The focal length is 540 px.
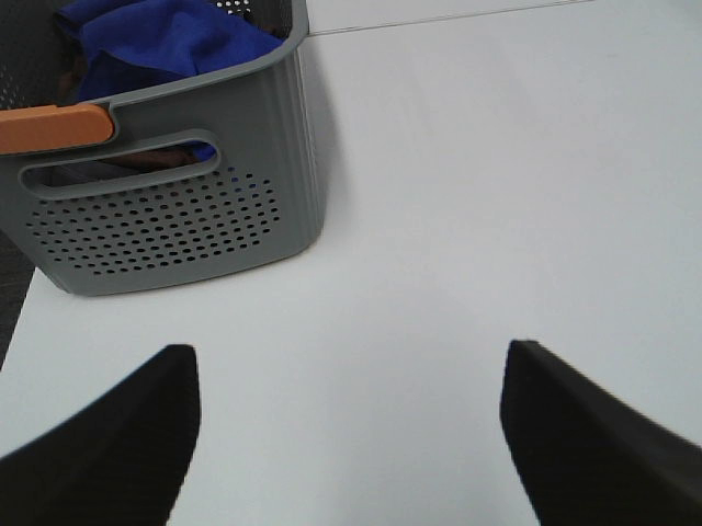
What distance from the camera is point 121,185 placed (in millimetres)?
348

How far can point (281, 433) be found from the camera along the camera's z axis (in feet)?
1.202

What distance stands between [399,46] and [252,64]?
396mm

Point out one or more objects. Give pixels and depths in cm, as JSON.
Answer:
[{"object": "grey perforated basket", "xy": [176, 218], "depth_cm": 38.4}, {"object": "royal-blue towel", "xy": [163, 37], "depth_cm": 54.8}]

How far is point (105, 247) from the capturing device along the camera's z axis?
0.396 meters

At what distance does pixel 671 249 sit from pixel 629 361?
115 mm

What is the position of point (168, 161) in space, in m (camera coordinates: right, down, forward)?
(-0.119, -0.051, 0.358)

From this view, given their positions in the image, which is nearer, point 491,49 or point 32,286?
point 32,286

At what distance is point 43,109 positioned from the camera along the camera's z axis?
297 mm

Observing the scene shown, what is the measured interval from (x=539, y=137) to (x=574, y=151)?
0.120ft

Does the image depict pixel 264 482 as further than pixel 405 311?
No

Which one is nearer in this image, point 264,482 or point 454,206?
point 264,482

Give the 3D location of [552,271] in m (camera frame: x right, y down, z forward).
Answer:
(0.162, 0.026, 0.435)

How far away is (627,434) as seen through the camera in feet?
0.264

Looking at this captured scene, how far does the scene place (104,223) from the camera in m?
0.375

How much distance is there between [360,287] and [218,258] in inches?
4.54

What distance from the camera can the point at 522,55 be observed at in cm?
63.0

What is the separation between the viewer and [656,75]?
0.586 metres
